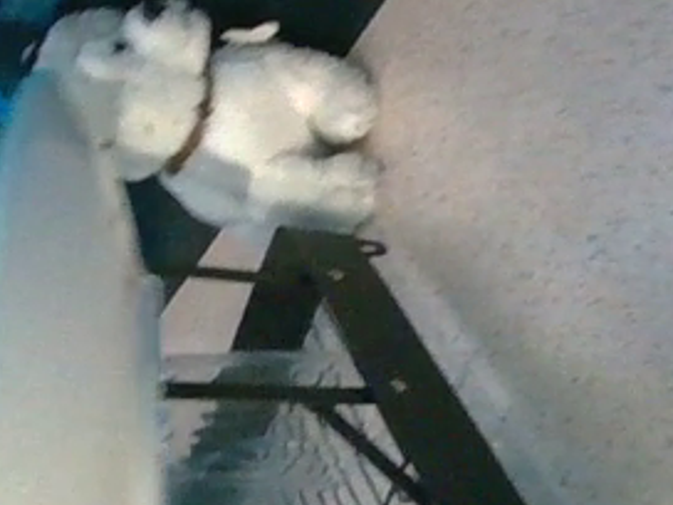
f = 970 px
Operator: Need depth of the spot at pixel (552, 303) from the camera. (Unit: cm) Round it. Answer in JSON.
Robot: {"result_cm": 48}
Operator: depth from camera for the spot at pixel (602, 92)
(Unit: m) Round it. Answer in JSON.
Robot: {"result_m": 0.46}
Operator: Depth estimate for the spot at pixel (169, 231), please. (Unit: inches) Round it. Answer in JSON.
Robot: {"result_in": 35}
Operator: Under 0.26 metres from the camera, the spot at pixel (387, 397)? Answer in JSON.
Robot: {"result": false}
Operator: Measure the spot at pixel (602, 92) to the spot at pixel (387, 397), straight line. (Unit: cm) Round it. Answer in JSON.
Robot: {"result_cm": 18}
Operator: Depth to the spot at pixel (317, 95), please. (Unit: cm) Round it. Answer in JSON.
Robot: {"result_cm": 64}
